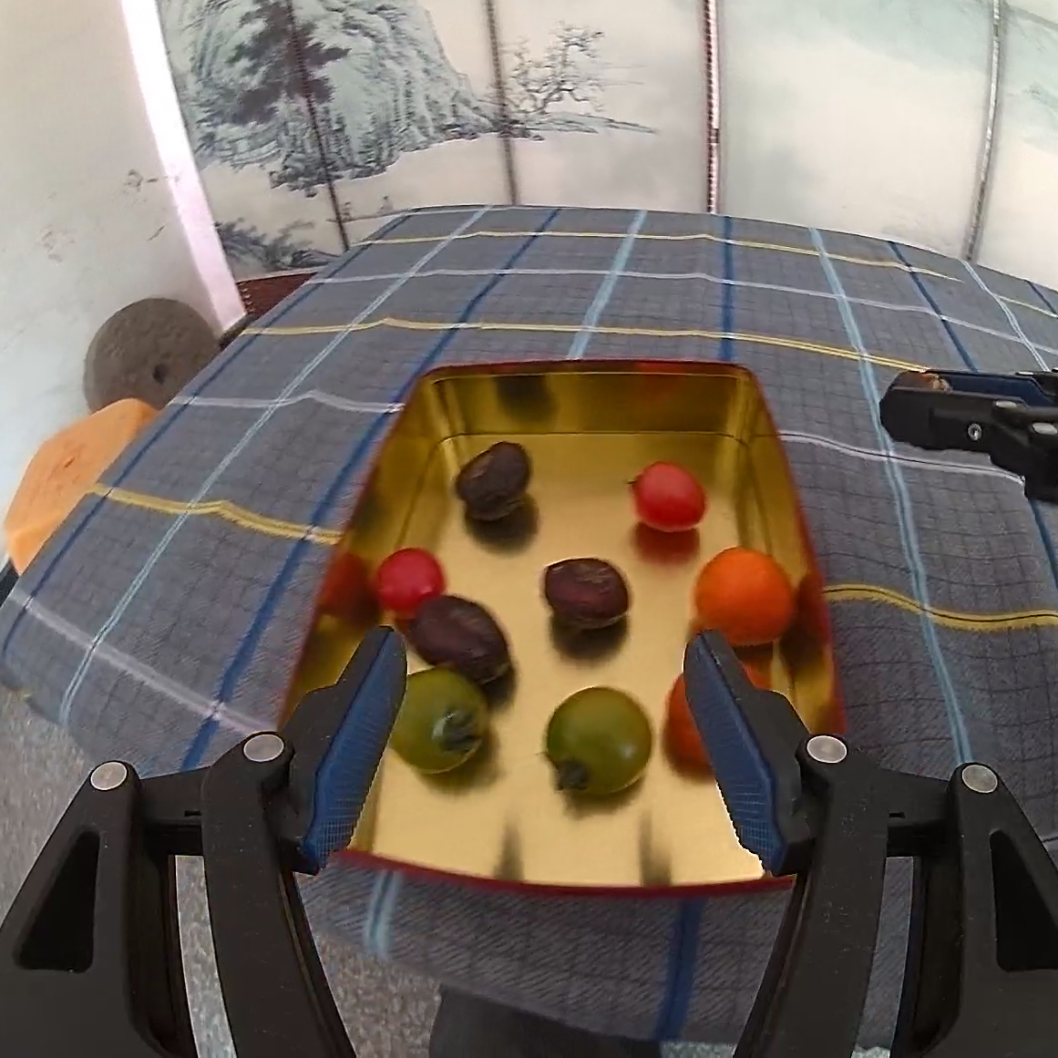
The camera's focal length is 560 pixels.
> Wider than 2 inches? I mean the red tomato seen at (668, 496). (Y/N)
N.
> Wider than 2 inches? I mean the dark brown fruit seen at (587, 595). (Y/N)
N.
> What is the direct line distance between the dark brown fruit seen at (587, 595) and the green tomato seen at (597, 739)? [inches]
2.4 inches.
